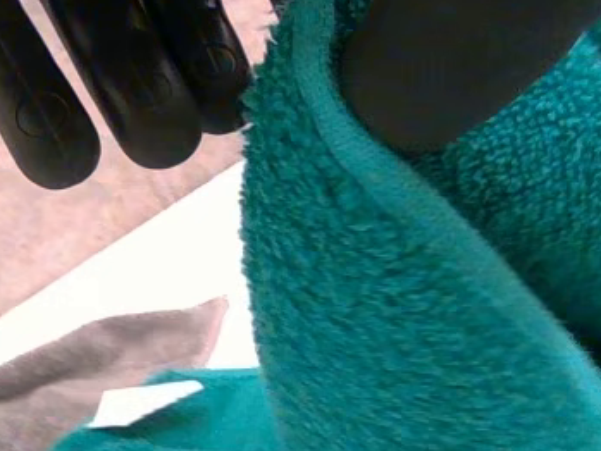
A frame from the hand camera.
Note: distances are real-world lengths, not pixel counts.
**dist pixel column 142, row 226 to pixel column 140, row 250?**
7.2 centimeters or so.

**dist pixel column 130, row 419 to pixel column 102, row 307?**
27.0 centimeters or so.

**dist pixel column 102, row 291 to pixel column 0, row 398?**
17.2 centimeters or so.

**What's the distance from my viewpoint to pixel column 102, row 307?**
Pixel column 102, row 307 sits about 56.8 centimeters away.

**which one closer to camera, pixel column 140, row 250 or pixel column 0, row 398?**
The nearer one is pixel column 0, row 398.

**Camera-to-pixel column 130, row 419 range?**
That's 31.3 centimeters.

